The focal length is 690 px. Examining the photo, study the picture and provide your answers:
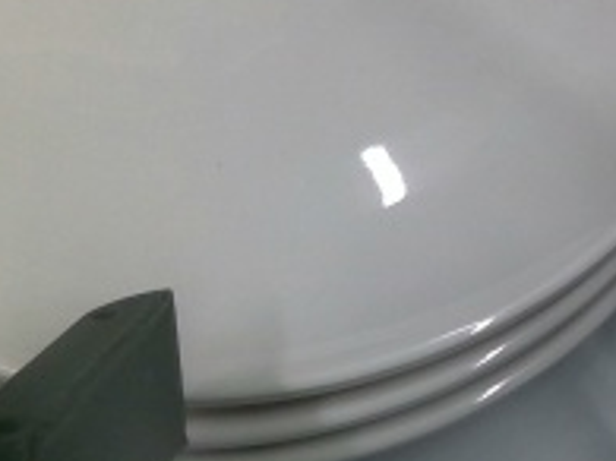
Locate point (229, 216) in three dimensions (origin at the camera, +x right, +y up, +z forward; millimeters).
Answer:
(-15, 3, 136)

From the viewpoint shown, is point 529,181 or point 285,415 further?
point 529,181

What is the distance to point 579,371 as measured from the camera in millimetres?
126

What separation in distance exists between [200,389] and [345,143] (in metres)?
0.06

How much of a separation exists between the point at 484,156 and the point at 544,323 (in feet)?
0.14

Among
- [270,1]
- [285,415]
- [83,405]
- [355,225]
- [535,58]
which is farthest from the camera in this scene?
[270,1]

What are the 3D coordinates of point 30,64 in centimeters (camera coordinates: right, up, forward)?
(-6.3, 3.8, 16.8)

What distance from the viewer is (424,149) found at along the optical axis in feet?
0.45

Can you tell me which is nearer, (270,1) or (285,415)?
(285,415)

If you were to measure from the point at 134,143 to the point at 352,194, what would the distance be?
0.05 meters

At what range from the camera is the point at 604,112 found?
0.445 ft

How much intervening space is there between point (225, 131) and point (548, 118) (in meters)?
0.07

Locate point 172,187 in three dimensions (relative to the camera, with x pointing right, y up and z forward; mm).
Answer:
(-26, 8, 141)

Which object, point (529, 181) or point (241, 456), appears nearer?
point (241, 456)

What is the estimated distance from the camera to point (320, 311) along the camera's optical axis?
117mm

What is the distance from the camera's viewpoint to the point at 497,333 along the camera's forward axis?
0.11 meters

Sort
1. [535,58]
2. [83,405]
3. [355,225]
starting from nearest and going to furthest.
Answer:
[83,405] < [355,225] < [535,58]

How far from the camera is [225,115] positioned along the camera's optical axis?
156mm

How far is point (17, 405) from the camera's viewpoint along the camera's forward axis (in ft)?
0.22

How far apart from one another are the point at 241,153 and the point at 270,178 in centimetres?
1.2

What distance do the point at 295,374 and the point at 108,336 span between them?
0.120 feet

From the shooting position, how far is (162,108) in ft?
0.52

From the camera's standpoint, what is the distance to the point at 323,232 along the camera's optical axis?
0.422 feet
